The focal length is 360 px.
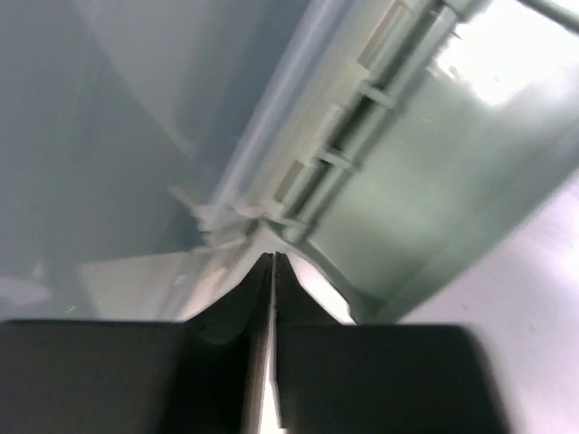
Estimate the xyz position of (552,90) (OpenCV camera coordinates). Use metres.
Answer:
(0.103, -0.052, 0.137)

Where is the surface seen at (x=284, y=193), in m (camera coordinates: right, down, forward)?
(-0.003, -0.015, 0.187)

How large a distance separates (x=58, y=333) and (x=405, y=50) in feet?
0.55

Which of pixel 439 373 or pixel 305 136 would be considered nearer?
pixel 439 373

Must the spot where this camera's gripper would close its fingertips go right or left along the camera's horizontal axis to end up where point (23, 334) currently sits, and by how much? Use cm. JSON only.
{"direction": "left", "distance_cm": 1.9}

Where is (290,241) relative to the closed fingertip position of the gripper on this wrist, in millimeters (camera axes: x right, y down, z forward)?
(7, -6, 51)

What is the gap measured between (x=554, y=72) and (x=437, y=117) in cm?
4.4

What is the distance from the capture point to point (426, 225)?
0.17m

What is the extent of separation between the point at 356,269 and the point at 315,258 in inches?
0.94

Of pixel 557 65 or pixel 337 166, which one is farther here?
pixel 337 166

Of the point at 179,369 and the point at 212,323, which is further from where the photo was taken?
the point at 212,323

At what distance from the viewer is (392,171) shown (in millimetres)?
175

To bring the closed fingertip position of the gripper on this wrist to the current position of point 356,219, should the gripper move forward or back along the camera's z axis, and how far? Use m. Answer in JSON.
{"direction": "forward", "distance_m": 0.039}

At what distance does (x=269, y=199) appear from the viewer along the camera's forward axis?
0.624ft

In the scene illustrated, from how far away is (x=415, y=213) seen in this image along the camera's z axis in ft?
0.57

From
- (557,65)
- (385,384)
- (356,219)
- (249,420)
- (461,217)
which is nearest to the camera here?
(385,384)

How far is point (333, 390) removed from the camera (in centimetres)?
3.0

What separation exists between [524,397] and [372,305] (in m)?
0.09

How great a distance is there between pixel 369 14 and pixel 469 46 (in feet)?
0.15

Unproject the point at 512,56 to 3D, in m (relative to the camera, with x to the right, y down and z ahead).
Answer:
(0.090, -0.067, 0.141)

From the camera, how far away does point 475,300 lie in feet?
0.60

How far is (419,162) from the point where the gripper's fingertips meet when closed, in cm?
8.4

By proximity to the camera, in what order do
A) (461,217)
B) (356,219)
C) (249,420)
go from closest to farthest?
1. (249,420)
2. (461,217)
3. (356,219)

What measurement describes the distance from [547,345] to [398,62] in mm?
153

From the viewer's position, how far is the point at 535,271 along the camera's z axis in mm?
165

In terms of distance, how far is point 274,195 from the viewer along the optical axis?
190 millimetres

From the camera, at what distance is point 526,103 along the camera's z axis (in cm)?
14.2
